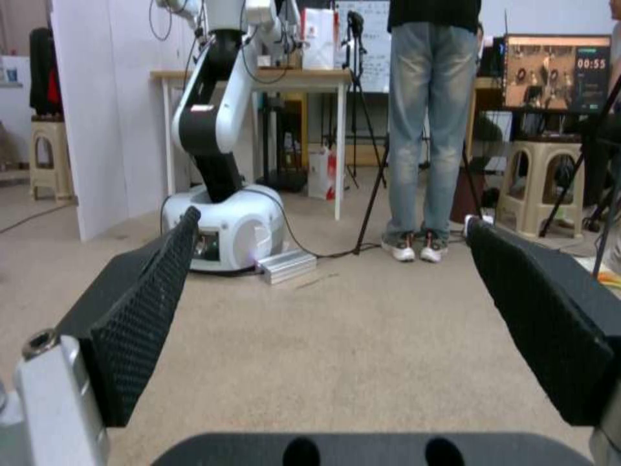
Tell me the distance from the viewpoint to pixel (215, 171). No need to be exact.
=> about 1.3 m
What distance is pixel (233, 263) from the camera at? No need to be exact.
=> about 1.2 m
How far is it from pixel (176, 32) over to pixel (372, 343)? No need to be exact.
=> about 2.0 m
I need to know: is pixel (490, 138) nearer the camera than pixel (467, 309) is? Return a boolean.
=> false
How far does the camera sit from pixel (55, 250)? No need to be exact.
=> about 1.5 m
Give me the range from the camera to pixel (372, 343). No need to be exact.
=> about 0.9 m
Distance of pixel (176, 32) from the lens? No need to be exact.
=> about 2.0 m
